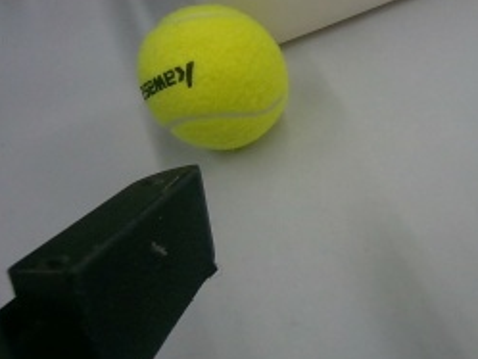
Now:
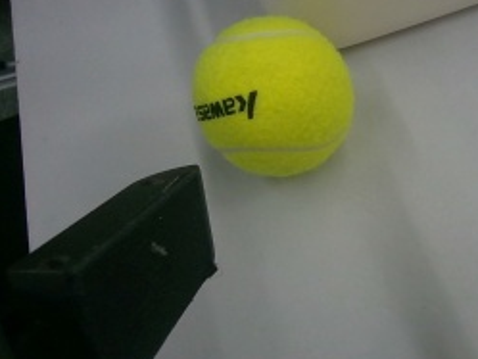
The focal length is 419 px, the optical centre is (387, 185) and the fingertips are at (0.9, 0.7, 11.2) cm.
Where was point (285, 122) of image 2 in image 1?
[222, 88]
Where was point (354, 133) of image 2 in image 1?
[294, 109]
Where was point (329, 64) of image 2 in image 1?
[258, 38]
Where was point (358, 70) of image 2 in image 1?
[294, 60]
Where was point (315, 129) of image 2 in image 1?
[251, 95]
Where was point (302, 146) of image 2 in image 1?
[240, 111]
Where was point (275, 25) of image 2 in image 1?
[207, 9]
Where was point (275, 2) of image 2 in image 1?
[211, 0]
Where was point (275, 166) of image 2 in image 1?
[218, 133]
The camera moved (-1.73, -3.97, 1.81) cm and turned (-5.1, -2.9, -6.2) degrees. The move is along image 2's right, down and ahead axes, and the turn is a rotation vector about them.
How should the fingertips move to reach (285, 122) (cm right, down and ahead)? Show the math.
Match in image 1: (222, 88)
Lens distortion: small
With the camera's turn undone = (222, 88) rotated by (5.1, 2.9, 6.2) degrees = (255, 34)
Disparity in y = 34 - 122 = -88 px
Pixels from centre = 34 - 185 = -151 px
Depth = (focal length * move down - pixels from centre * move ahead) / disparity = (419 * (-3.97) - (-151) * 1.81) / (-88) = (-1663.43 - (-273.31)) / (-88) = -1390.12 / (-88) = 15.8 cm
Right of the camera = (x - centre x) * depth / focal length = (285 - 387) * 15.8 / 419 = -3.8 cm
Down from the camera = (y - centre y) * depth / focal length = (122 - 185) * 15.8 / 419 = -2.4 cm
From the fingertips = (right, down, depth) - fingertips = (-3.8, -2.4, 15.8) - (0.9, 0.7, 11.2) = (-4.7, -3.1, 4.6) cm
Would closing now pinch that exact spot? no
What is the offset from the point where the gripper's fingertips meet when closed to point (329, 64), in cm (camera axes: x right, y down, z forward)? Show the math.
Match in image 1: (258, 38)
Lens distortion: small
With the camera's turn undone = (258, 38) rotated by (5.1, 2.9, 6.2) degrees = (295, -15)
Disparity in y = -15 - 64 = -79 px
Pixels from centre = -15 - 185 = -200 px
Depth = (focal length * move down - pixels from centre * move ahead) / disparity = (419 * (-3.97) - (-200) * 1.81) / (-79) = (-1663.43 - (-362)) / (-79) = -1301.43 / (-79) = 16.5 cm
Right of the camera = (x - centre x) * depth / focal length = (329 - 387) * 16.5 / 419 = -2.3 cm
Down from the camera = (y - centre y) * depth / focal length = (64 - 185) * 16.5 / 419 = -4.8 cm
From the fingertips = (right, down, depth) - fingertips = (-2.3, -4.8, 16.5) - (0.9, 0.7, 11.2) = (-3.2, -5.5, 5.3) cm
Would closing now pinch that exact spot? no
